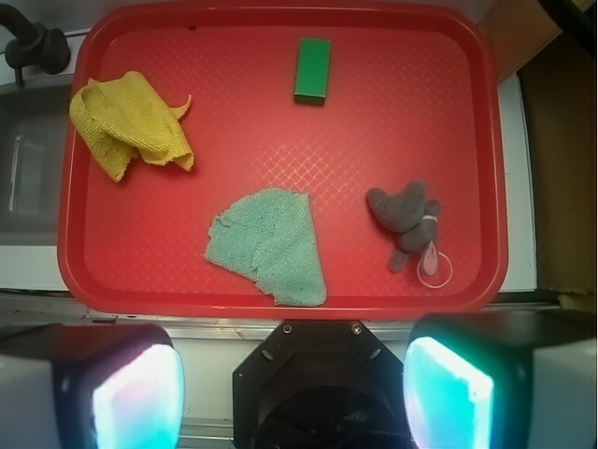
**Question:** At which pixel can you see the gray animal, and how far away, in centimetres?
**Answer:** column 403, row 211, 24.9 cm

